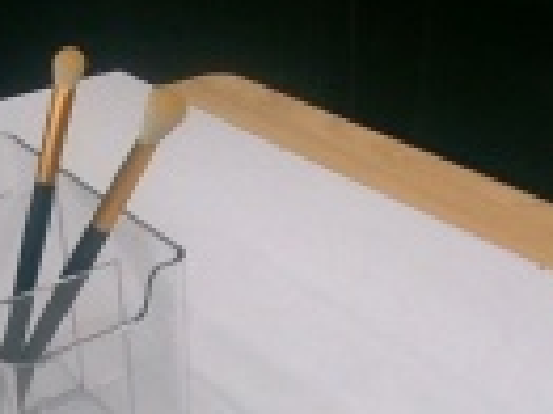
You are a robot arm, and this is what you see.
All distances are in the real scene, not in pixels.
Query: Point (441, 259) is how far from point (373, 268)?
Result: 0.04 metres
Query: State how much farther from the camera point (441, 69) is than point (373, 268).
Result: 1.25 metres
Query: Work out how far point (86, 19) is from point (52, 162).
Result: 1.06 metres
Query: Work out how far point (86, 19) is from the camera's viewpoint.
Result: 1.34 metres
Query: what's the real distance point (128, 35) to point (441, 69)
Result: 0.61 metres
Query: Tell me how far into the scene point (124, 40) sits, measured from the camera.
Result: 1.39 metres
Query: depth of point (52, 162)
Result: 0.33 metres
Query: What distance separates point (441, 259) from the camera?
Result: 0.48 metres
